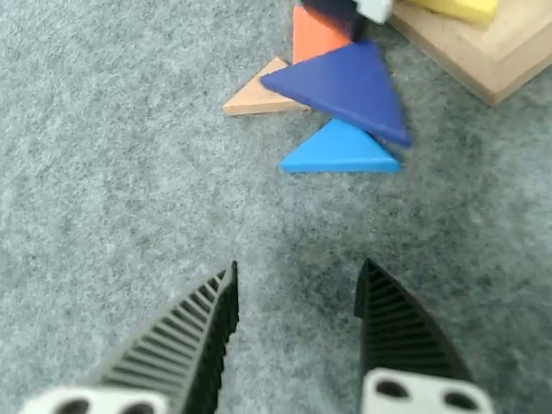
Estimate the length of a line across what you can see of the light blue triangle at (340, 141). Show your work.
True size ≈ 1.9 cm
Opposite edges: (340, 121), (340, 172)
Size in the image = 172 − 121 = 51 px
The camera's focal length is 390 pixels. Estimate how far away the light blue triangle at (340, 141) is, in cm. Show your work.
Depth = focal length × true size / size in the image = 390 × 1.9 / 51 = 14.5 cm
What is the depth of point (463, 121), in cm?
13.8
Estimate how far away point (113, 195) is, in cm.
17.7
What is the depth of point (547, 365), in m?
0.118
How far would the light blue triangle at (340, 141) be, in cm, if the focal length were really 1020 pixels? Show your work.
Depth = focal length × true size / size in the image = 1020 × 1.9 / 51 = 38.0 cm
